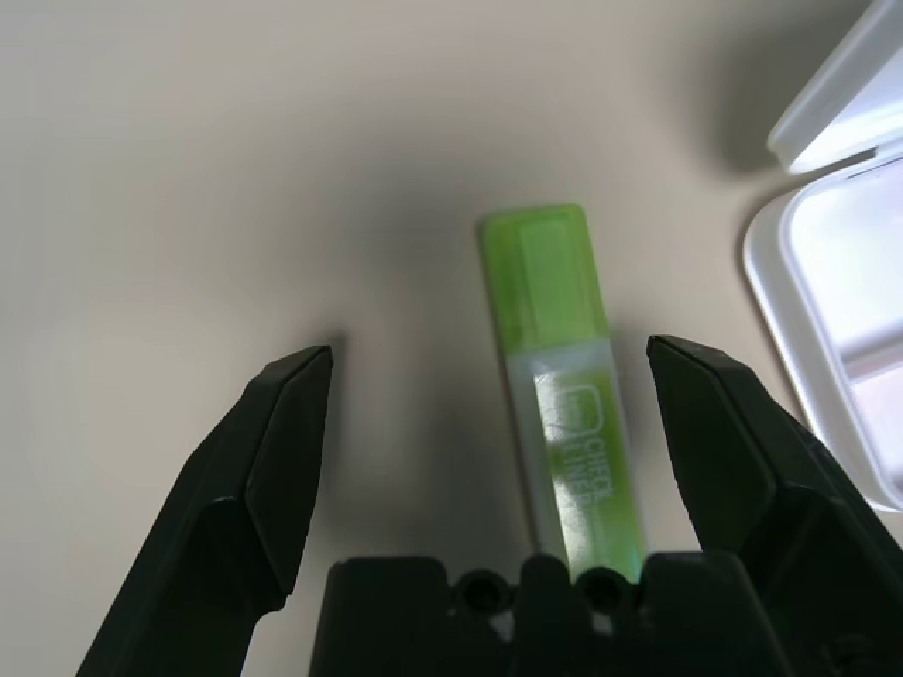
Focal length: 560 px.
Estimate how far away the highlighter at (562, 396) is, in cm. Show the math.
Real span: about 2.7 cm
Endpoints: (509, 407), (617, 386)
Span in pixels = sqrt((617 - 509)^2 + (407 - 386)^2) = 110 px
Distance = focal length * real span / span in pixels = 560 * 2.7 / 110 = 13.7 cm
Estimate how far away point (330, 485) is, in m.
0.14
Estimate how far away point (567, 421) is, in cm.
13.5
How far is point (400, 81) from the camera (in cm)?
14.3
